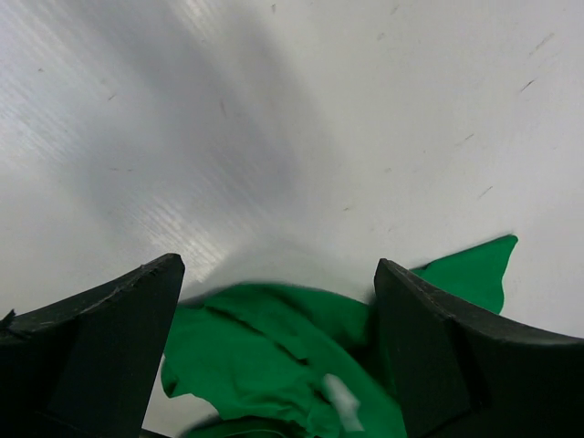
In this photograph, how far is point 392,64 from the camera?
216mm

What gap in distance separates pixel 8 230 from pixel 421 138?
26.2cm

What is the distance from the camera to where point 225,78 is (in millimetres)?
190

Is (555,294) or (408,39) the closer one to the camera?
(408,39)

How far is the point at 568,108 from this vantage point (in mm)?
283

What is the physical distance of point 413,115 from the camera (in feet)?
0.79

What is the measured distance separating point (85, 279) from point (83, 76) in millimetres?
126

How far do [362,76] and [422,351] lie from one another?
171 millimetres

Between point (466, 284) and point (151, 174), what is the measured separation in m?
0.32

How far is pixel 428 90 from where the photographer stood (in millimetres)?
234

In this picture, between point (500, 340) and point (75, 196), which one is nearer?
point (500, 340)

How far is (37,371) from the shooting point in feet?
0.22

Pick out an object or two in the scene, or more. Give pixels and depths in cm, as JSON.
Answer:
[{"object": "t-shirt", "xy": [275, 366], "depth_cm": 31.0}]

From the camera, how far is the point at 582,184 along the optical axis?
0.34m

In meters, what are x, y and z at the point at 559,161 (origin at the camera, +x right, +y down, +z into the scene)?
(0.238, -0.054, 0.315)

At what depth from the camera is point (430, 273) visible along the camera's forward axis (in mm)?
335

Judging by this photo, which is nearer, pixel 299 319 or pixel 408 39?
pixel 408 39

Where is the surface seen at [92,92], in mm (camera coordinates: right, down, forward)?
(-98, -64, 174)
